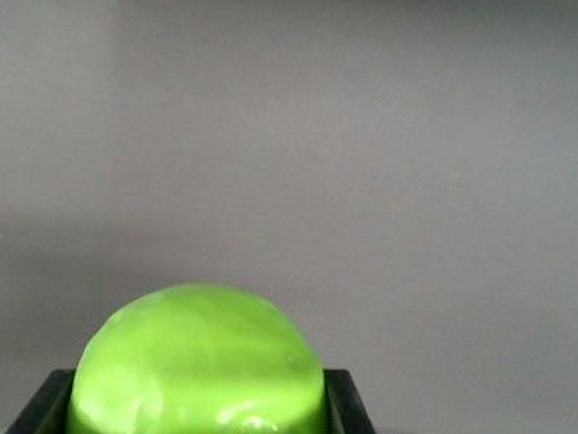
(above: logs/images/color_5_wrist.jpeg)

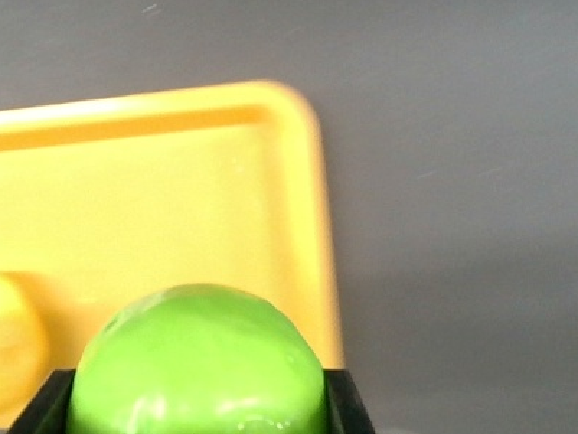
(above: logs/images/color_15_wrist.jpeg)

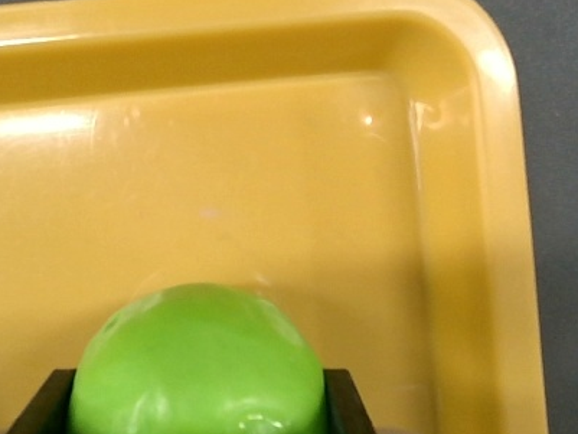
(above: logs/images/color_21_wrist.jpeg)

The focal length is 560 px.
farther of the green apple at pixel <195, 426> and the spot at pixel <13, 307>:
The spot at pixel <13, 307>
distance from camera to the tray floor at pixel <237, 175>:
196 mm
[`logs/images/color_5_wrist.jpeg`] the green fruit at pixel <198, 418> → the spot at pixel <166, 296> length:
39 mm
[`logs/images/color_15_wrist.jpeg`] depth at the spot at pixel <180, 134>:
369 mm
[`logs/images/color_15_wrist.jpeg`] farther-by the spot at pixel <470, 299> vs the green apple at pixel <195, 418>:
272 mm
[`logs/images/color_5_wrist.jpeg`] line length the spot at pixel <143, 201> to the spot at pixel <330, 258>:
147 mm
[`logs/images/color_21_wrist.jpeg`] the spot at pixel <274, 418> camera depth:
134 mm
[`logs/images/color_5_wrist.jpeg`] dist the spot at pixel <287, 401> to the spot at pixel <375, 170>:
301 mm
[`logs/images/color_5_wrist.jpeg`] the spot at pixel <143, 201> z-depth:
407 mm
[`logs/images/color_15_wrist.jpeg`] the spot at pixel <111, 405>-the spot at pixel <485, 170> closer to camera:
The spot at pixel <111, 405>
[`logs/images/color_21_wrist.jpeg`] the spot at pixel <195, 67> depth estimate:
182 mm
